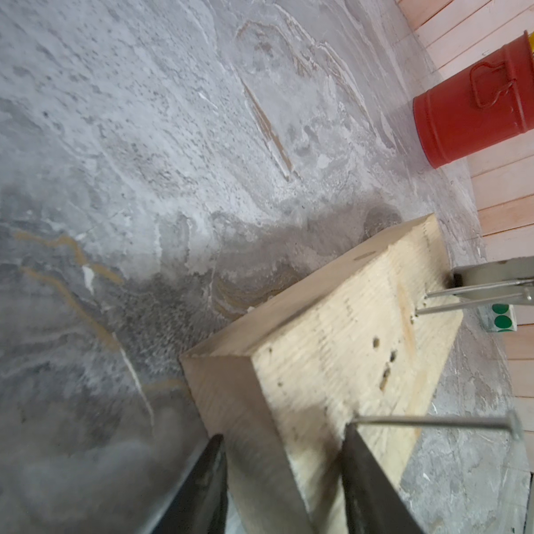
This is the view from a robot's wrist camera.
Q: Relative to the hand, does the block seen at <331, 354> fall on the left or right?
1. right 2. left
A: 1. right
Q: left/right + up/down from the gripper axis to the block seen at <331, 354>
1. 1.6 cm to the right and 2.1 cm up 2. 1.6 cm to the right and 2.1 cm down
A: 1. 1.6 cm to the right and 2.1 cm up
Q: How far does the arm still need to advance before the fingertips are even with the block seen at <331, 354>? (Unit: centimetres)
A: 1.5 cm
